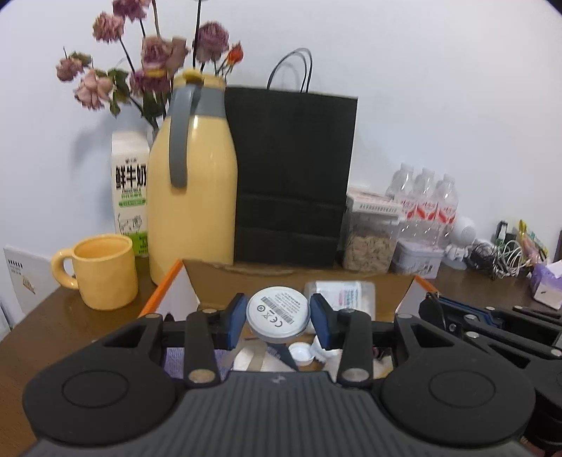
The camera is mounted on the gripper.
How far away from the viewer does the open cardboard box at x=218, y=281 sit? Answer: 0.326 m
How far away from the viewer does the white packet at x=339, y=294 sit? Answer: 0.298 m
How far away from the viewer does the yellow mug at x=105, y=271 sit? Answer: 0.277 m
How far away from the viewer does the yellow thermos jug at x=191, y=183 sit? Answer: 0.316 m
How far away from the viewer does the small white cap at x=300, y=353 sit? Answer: 0.260 m
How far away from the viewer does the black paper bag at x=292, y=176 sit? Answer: 0.463 m
